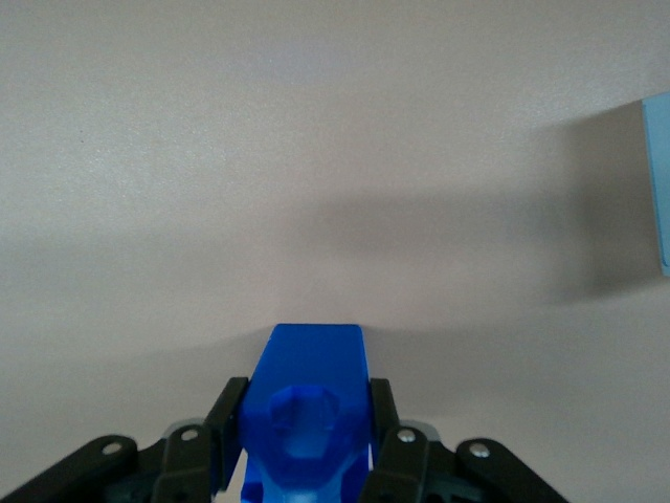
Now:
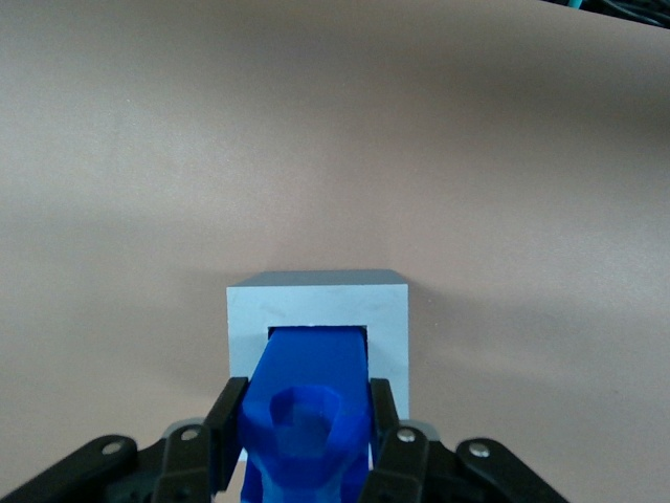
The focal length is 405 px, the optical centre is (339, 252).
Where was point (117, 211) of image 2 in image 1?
[402, 101]
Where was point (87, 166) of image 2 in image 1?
[340, 49]
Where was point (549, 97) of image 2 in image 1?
out of view
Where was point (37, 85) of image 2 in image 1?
out of view
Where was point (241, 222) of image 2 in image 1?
[580, 63]
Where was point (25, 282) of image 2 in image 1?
[302, 242]
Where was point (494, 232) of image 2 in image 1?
out of view
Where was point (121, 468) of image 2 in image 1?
on the gripper
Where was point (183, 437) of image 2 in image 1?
on the gripper
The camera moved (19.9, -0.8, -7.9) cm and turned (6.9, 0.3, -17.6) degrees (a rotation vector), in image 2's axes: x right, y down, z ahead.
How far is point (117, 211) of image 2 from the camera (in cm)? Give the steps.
Same point in image 1: (402, 101)
Lens distortion: small
Without the rotation = (402, 101) rotated by (-6.9, -0.3, 17.6) degrees = (432, 178)
Parallax in x = 432 − 117 = 315 px
Pixels from centre = 432 − 339 = 93 px
Depth = (focal length × move right − pixels from centre × move ahead) ÷ parallax = (405 × 19.9 − 93 × (-7.9)) ÷ 315 = (8059.5 − (-734.7)) ÷ 315 = 8794.2 ÷ 315 = 27.9 cm
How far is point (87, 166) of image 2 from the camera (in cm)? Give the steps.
Same point in image 1: (340, 49)
Lens distortion: small
Without the rotation = (340, 49) rotated by (-6.9, -0.3, 17.6) degrees = (389, 115)
Parallax in x = 389 − 87 = 302 px
Pixels from centre = 389 − 339 = 50 px
Depth = (focal length × move right − pixels from centre × move ahead) ÷ parallax = (405 × 19.9 − 50 × (-7.9)) ÷ 302 = (8059.5 − (-395)) ÷ 302 = 8454.5 ÷ 302 = 28.0 cm
